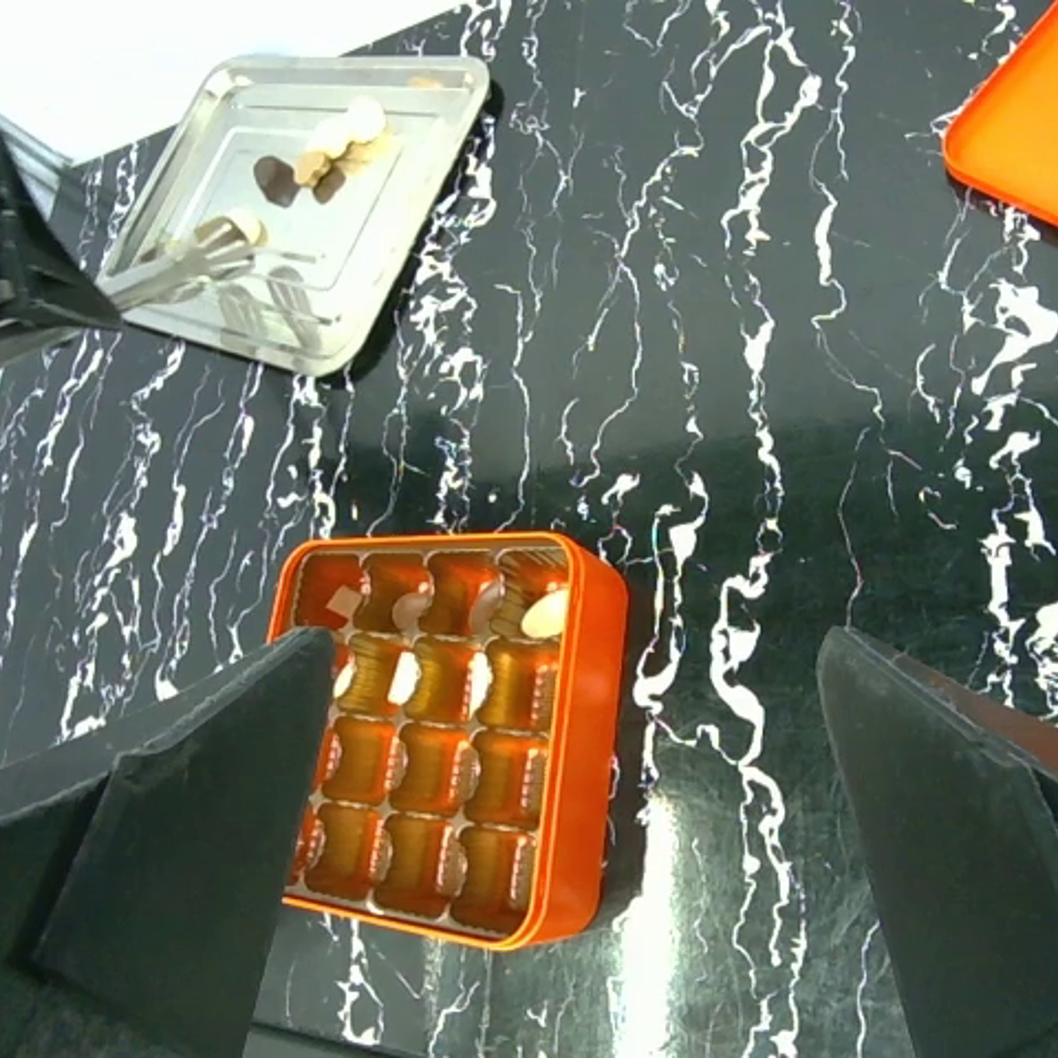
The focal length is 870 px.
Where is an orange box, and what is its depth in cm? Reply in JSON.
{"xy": [472, 640], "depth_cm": 44.1}
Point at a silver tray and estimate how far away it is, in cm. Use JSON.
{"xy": [300, 314], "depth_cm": 62.5}
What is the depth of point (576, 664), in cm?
38.9
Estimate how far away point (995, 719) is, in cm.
9.9
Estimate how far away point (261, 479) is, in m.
0.59
